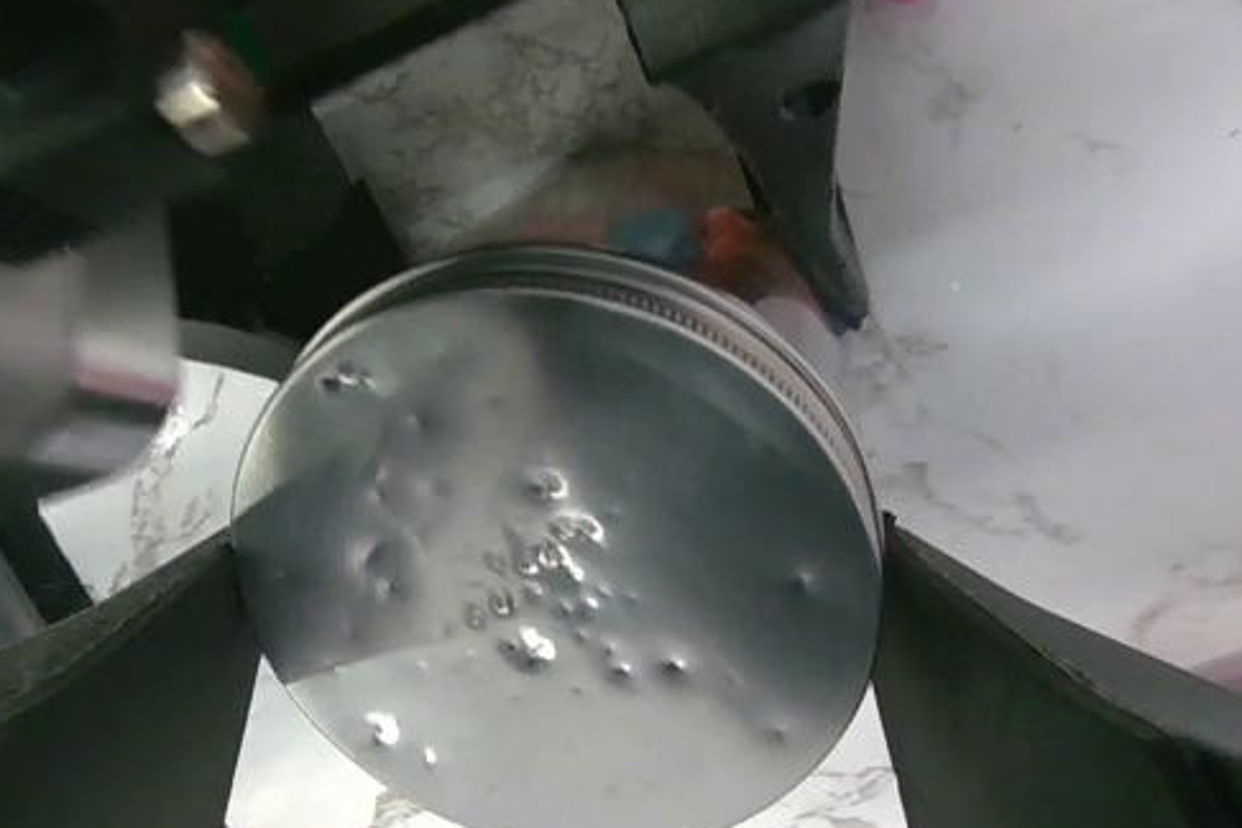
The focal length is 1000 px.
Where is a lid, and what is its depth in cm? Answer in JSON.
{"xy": [560, 535], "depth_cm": 12.3}
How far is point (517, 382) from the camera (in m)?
0.119
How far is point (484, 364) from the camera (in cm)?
11.9
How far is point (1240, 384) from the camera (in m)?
0.199
